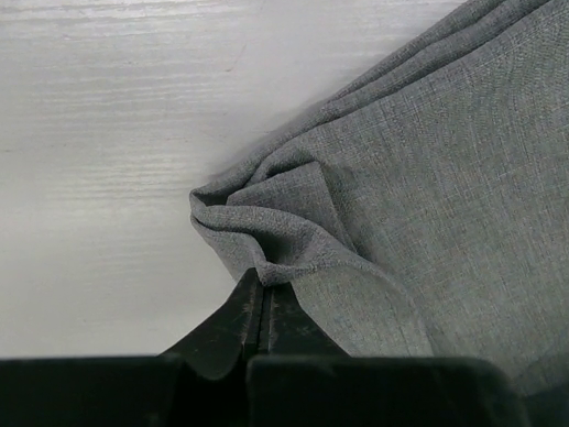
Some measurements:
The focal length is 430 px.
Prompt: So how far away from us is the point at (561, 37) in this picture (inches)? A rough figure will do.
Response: Roughly 6 in from the viewpoint.

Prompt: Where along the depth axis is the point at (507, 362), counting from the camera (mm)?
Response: It's roughly 221 mm from the lens.

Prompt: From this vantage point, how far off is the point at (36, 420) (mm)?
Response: The depth is 30 mm.

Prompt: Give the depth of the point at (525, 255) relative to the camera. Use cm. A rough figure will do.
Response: Somewhere near 19 cm.

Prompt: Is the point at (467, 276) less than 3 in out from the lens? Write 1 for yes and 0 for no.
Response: 0

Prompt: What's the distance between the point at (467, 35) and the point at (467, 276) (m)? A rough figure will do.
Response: It's about 0.10 m.

